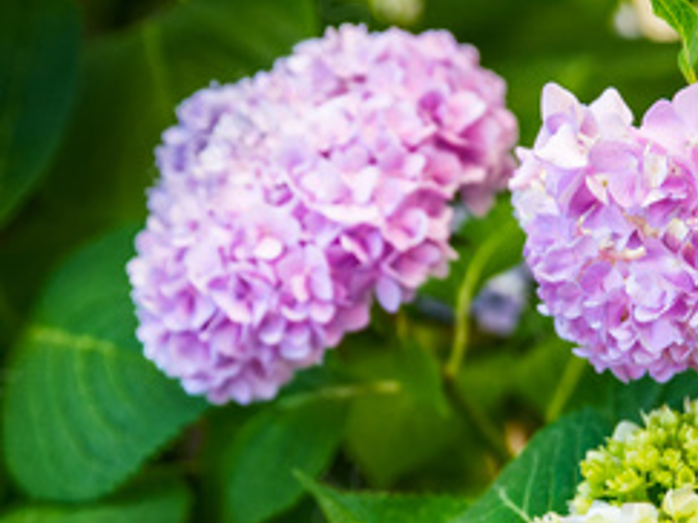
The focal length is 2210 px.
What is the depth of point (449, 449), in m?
0.925
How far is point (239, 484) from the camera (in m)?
0.875
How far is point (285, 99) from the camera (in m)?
0.796
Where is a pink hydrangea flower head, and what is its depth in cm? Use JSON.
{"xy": [311, 202], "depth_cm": 75.2}
